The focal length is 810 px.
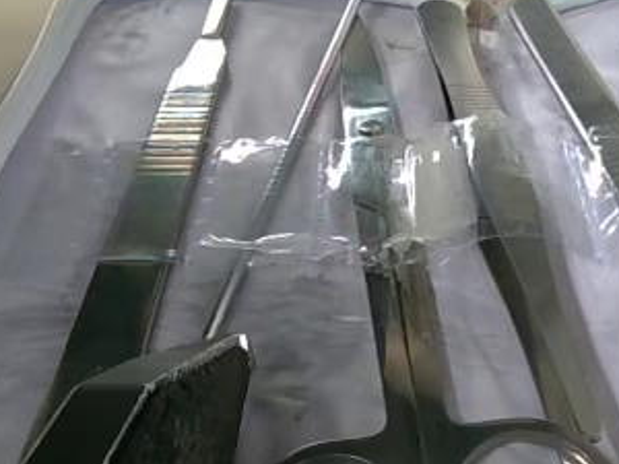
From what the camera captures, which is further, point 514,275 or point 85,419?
point 514,275

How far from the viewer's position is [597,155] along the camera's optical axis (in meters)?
0.124

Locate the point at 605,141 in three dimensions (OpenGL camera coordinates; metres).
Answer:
(0.047, 0.015, -0.126)

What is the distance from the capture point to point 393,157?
13.2 cm

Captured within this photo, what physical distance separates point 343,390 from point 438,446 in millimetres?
14

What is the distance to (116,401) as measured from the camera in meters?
0.074

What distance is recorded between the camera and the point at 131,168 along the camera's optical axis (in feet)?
0.457

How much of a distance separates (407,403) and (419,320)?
13 millimetres

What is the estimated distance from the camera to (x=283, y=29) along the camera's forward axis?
0.549ft

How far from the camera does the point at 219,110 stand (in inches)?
5.86

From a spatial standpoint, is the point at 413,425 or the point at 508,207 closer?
the point at 413,425

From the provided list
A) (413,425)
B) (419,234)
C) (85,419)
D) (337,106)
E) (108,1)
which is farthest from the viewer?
(108,1)

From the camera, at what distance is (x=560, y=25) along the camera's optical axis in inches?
5.94

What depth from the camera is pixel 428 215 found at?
0.121m

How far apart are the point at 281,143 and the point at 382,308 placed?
0.041 m

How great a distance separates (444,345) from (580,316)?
18 millimetres

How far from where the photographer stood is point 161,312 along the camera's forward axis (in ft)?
0.375

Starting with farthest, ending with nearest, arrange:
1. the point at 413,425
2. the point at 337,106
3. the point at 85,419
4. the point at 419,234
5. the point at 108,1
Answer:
1. the point at 108,1
2. the point at 337,106
3. the point at 419,234
4. the point at 413,425
5. the point at 85,419

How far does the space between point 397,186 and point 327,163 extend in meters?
0.013

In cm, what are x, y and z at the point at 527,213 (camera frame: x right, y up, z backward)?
(3.2, 0.3, -11.7)

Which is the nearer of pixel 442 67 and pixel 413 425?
pixel 413 425

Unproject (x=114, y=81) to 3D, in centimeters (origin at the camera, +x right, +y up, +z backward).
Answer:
(-3.5, 2.7, -16.0)
